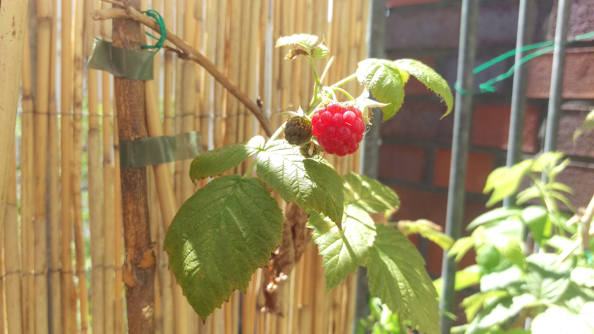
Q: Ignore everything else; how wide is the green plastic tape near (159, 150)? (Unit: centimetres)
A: Approx. 1.2 centimeters.
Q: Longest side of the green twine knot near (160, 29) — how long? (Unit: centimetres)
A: Approx. 1.9 centimeters.
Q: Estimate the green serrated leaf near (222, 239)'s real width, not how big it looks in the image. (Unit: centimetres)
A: Approx. 5.2 centimeters.
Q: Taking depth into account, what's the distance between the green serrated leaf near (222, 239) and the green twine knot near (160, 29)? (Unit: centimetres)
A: Approx. 10.3 centimeters.
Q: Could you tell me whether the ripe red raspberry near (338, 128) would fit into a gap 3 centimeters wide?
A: Yes.
